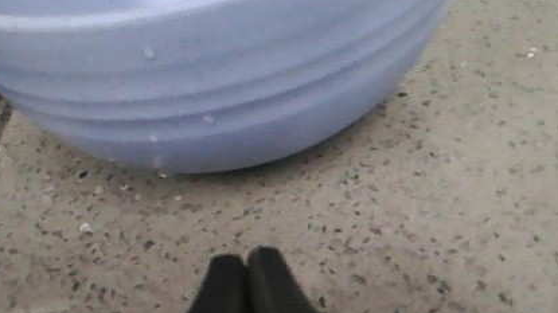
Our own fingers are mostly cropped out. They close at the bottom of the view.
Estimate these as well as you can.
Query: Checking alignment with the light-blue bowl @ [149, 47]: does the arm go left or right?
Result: Left
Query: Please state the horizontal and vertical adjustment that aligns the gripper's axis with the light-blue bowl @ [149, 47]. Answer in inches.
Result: Left: 0.7 inches; up: 1.6 inches
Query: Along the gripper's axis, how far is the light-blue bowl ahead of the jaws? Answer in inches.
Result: 0.9 inches
